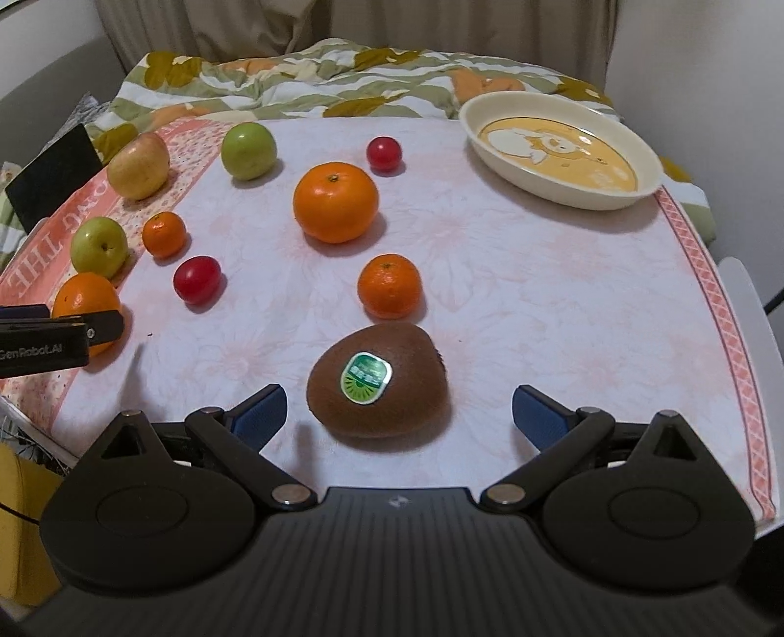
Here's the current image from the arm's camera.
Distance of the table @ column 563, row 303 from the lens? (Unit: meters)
0.213
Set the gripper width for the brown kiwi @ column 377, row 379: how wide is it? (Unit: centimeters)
6.3
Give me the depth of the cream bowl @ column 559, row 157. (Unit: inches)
12.2
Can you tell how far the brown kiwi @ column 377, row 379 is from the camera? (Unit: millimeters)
144
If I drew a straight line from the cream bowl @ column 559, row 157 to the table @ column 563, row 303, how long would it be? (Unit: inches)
7.0
